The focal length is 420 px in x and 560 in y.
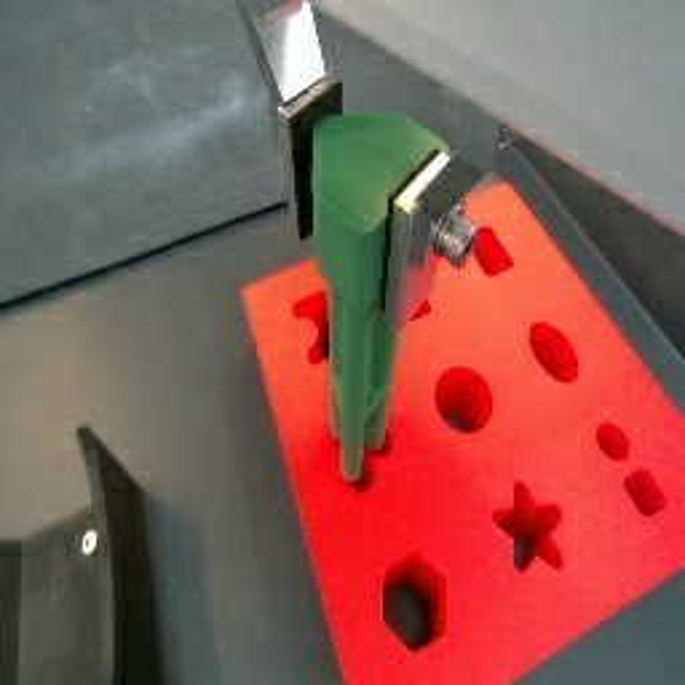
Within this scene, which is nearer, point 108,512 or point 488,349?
point 108,512

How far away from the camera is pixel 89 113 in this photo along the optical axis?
1.208 feet

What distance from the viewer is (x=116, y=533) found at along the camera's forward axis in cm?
22.8

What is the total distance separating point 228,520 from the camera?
0.914ft

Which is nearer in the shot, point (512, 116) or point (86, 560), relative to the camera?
point (512, 116)

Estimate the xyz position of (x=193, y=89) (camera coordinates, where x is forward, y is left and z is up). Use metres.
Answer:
(0.382, 0.130, 0.175)

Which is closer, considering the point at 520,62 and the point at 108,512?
the point at 520,62

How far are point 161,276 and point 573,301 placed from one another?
1.093 feet

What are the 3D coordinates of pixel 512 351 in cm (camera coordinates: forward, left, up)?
(27.1, -11.6, -0.5)

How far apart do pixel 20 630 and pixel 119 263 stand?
0.742ft

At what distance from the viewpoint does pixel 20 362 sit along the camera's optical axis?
33.9 centimetres

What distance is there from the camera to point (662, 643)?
240 millimetres

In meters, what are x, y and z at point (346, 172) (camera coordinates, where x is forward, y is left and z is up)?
(0.124, -0.003, 0.038)

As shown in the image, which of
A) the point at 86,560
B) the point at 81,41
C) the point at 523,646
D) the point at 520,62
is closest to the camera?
the point at 520,62

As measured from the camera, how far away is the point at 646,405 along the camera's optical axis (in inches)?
9.90

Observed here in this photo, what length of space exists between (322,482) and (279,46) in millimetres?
171

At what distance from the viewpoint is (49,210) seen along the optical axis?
367mm

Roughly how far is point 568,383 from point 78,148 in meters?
0.42

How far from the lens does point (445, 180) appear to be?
0.358ft

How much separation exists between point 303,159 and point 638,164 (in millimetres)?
97

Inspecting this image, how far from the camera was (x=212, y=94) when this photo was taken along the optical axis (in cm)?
38.5

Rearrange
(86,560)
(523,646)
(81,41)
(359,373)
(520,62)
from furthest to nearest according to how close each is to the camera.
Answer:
(81,41) > (86,560) > (523,646) > (359,373) > (520,62)

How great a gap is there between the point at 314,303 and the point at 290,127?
0.18m
